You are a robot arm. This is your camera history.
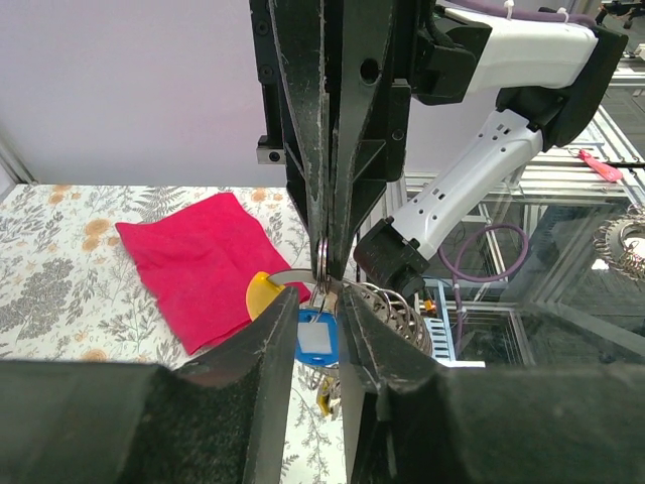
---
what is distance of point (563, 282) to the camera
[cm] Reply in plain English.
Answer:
Depth: 62.0 cm.
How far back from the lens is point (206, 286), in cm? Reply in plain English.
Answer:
I'd estimate 58.6 cm.
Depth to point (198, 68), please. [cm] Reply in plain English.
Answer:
Looks like 66.3 cm.
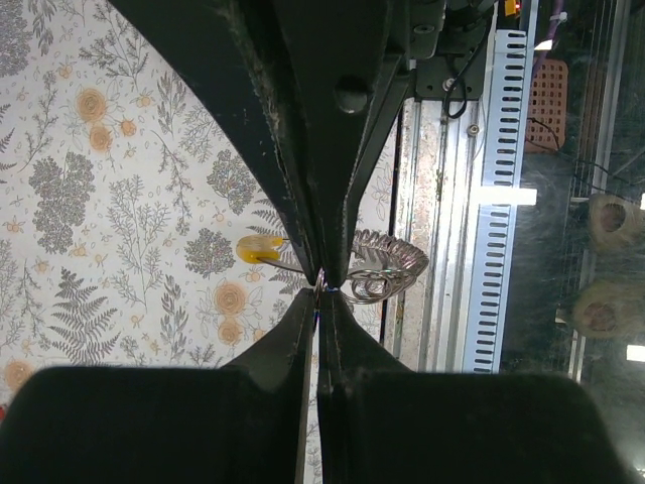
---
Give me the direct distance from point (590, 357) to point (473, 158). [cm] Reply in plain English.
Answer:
Just about 25.4 cm.
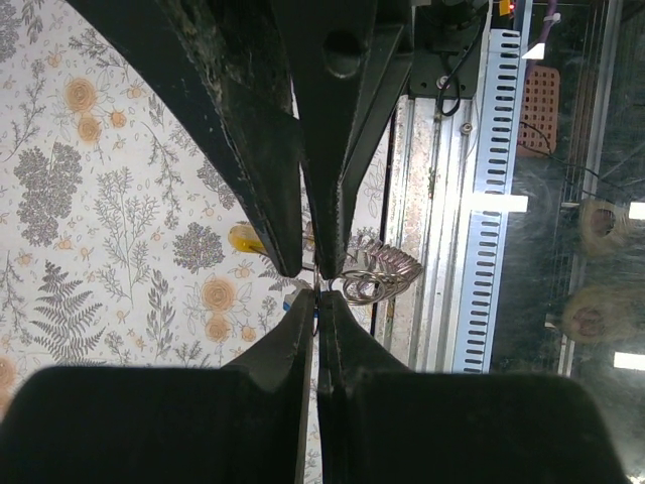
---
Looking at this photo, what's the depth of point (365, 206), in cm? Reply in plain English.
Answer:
Point (365, 206) sits about 43.7 cm away.
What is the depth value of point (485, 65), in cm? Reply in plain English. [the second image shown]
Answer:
I'd say 40.8 cm.
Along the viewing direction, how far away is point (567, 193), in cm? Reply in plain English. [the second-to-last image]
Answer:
Approximately 41.6 cm.
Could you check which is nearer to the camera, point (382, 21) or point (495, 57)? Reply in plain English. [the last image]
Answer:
Point (382, 21) is in front.
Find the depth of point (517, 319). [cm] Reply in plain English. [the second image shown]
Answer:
Roughly 43.2 cm from the viewpoint.
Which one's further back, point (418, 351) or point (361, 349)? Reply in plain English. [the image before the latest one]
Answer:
Point (418, 351).
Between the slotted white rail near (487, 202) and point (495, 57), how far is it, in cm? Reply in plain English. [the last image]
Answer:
Roughly 15.3 cm in a straight line.
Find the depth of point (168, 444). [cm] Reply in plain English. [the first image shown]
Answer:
3.6 cm or so.
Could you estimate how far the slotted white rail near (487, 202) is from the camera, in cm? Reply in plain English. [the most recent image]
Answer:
Looks like 42.3 cm.
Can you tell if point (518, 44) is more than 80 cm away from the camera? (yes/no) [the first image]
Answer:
no
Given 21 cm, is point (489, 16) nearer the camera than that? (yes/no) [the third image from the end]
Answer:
no
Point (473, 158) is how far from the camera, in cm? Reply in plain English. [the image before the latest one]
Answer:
It's about 42.3 cm away.
